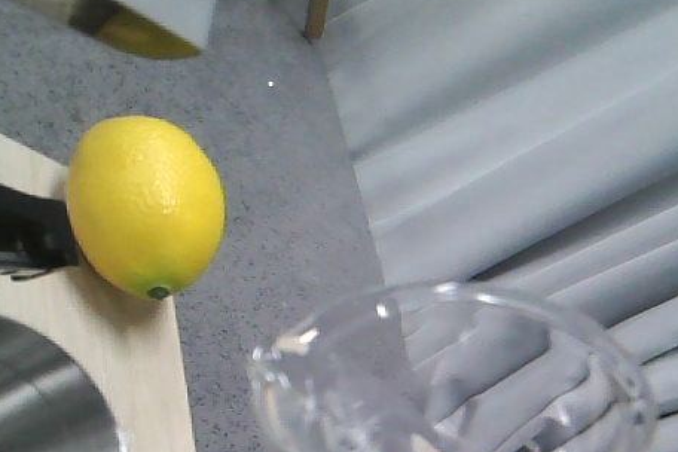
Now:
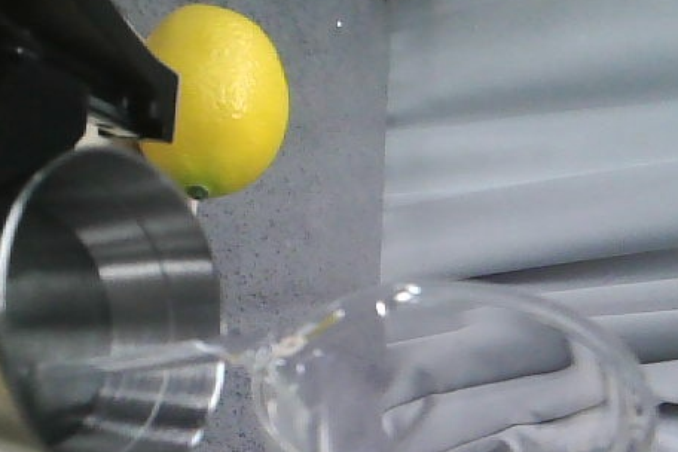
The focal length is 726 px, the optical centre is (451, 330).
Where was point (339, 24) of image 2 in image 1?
[271, 84]
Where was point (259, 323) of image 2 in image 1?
hidden
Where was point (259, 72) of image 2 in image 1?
[176, 162]
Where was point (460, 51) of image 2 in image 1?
[396, 65]
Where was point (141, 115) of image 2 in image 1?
[40, 250]
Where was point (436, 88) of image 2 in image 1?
[386, 108]
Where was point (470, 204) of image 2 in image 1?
[452, 206]
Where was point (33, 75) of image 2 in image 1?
moved
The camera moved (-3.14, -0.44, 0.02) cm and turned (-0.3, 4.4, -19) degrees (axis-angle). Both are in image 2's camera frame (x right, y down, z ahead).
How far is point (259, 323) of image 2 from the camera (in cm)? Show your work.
In image 1: hidden, so can't triangulate
Depth ≈ 45.7 cm
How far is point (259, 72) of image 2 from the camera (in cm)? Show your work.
In image 1: (176, 162)
Lens distortion: small
Corrected for the turn = (176, 162) rotated by (0.3, -4.4, 19) degrees = (184, 61)
Parallax in x = 184 − 259 = -75 px
Pixels from centre = 184 − 451 = -267 px
Depth = (focal length × move right − pixels from centre × move ahead) ÷ parallax = (726 × (-3.14) − (-267) × 0.02) ÷ (-75) = (-2279.64 − (-5.34)) ÷ (-75) = -2274.3 ÷ (-75) = 30.3 cm
